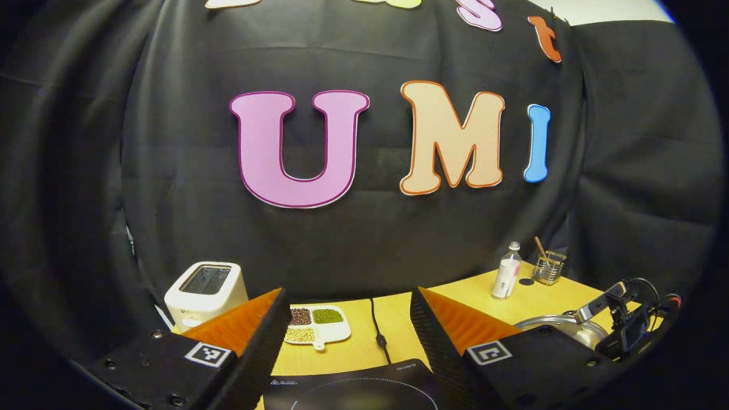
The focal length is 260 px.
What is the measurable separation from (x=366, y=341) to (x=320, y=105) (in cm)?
57.8

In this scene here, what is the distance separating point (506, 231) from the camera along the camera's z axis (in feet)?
2.389

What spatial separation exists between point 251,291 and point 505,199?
0.769 m

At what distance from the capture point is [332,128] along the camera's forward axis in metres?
0.508

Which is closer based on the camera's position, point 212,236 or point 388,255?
point 212,236

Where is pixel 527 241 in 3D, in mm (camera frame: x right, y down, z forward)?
(587, 166, 770)

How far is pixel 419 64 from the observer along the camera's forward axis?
0.517 metres

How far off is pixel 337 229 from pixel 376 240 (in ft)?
0.337

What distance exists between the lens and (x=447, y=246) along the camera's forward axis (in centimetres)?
67.7

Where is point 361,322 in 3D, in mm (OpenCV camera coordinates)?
(-3, 316, 537)

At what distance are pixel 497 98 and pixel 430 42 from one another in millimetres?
259

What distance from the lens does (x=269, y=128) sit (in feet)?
1.581

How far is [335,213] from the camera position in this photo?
22.30 inches

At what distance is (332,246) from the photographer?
1.931ft

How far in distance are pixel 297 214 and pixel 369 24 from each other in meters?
0.553

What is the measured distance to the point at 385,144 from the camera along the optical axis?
1.805ft

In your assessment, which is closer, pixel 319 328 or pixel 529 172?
pixel 319 328

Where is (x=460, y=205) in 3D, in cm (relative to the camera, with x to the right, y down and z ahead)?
(25.7, 0.7, 64.7)

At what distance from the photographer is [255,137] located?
18.89 inches

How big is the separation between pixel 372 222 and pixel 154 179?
21.19 inches

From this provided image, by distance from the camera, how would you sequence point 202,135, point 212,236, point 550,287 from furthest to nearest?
point 550,287, point 212,236, point 202,135

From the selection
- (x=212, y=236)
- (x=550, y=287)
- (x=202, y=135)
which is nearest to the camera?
(x=202, y=135)

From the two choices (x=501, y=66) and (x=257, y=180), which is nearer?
(x=257, y=180)
